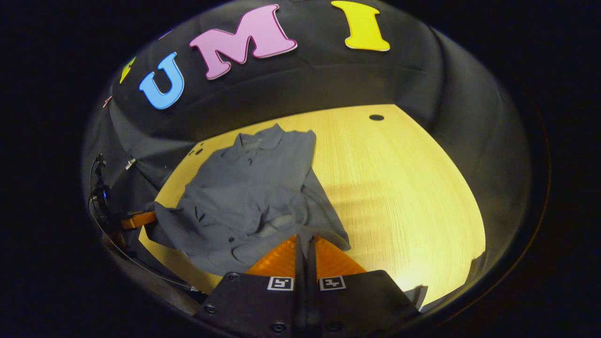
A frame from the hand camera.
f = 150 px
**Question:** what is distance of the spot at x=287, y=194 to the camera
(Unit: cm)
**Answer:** 25.4

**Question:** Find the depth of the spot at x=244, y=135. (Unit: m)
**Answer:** 0.560

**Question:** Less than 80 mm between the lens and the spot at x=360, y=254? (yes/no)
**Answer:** No.

